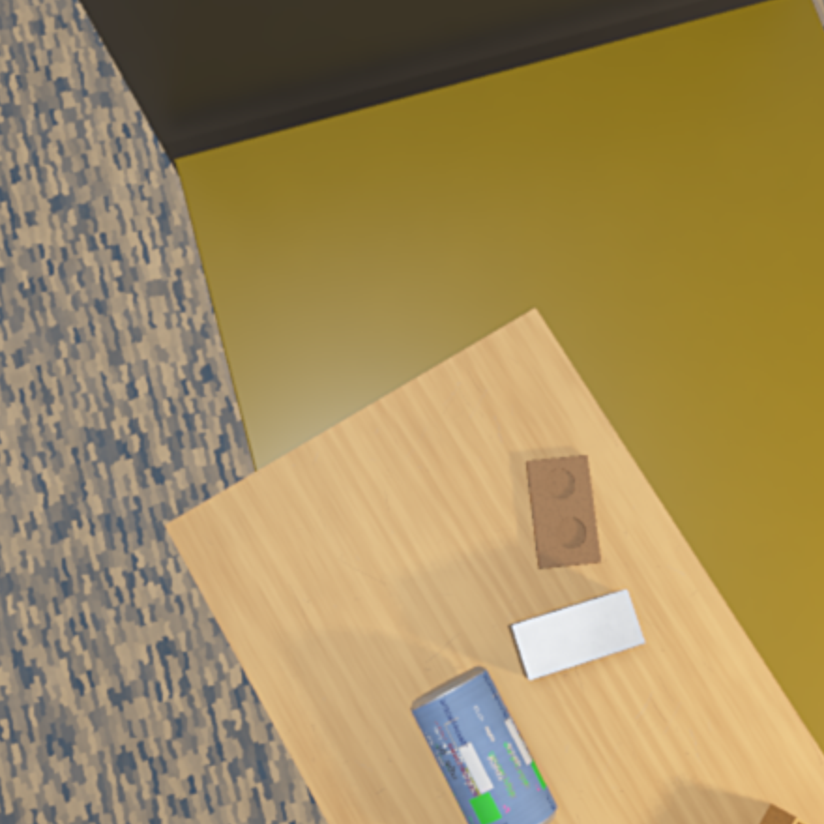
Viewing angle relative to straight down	11°
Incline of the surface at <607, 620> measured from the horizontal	0°
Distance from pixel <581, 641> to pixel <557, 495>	13cm
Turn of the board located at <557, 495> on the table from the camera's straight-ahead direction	1°
